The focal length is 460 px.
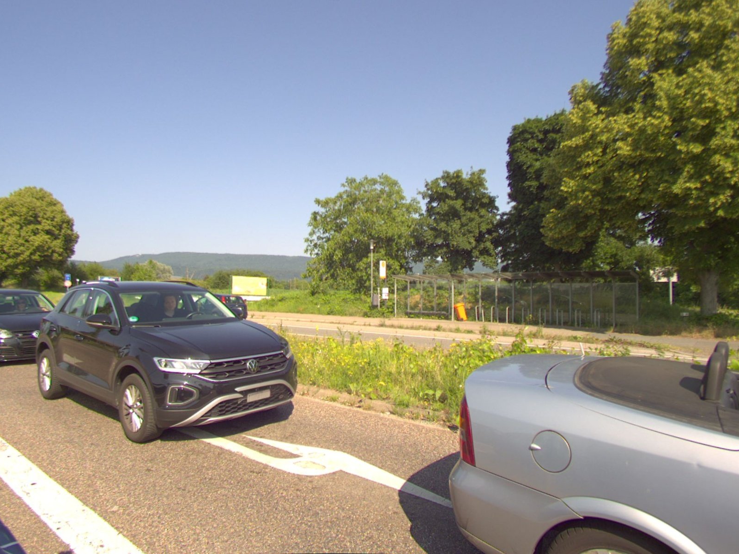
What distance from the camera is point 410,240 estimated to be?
33.7 meters

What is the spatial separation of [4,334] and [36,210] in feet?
235

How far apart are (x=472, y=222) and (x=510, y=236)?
9.71 ft

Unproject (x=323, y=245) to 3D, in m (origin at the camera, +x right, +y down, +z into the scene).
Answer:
(-3.62, -2.37, 35.55)

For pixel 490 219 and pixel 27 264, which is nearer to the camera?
pixel 490 219

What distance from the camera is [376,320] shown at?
27101 millimetres

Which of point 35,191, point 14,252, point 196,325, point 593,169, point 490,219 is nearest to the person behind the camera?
point 196,325

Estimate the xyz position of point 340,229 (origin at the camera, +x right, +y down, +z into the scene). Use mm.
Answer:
(-2331, -3626, 36224)

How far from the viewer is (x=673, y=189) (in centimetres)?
1612

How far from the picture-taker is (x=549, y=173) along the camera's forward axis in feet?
81.1

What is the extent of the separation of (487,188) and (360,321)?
1345cm

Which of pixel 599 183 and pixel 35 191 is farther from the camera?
pixel 35 191

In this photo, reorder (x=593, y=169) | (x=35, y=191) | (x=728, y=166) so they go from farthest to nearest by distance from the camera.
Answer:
(x=35, y=191) > (x=593, y=169) > (x=728, y=166)

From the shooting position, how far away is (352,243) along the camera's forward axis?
3781 cm

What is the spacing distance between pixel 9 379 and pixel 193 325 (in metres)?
4.64

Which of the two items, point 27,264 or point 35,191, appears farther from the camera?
point 35,191

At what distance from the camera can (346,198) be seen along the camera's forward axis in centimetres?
3674

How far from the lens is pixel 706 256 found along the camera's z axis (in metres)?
19.3

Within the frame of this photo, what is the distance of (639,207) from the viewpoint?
1967 centimetres

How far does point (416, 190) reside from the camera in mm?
34928

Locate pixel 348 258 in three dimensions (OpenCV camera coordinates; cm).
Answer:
(-162, -139, 3493)

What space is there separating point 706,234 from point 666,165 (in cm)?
452

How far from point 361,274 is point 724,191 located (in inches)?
821
